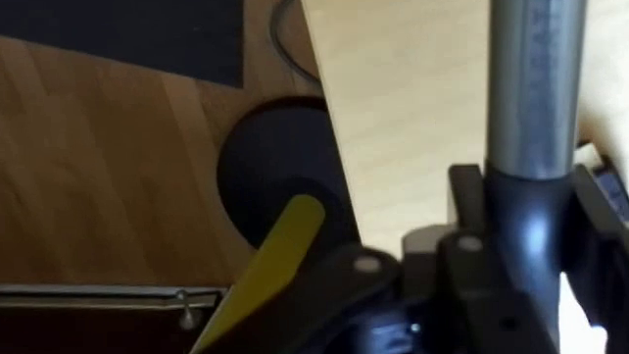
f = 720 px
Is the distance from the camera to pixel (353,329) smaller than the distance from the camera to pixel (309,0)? yes
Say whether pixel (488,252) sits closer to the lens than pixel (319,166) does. yes
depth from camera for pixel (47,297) It's about 1592 mm away.
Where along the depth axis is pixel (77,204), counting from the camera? Estimated at 1458 mm.
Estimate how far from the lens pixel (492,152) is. Pixel (492,152) sits about 147 mm away.
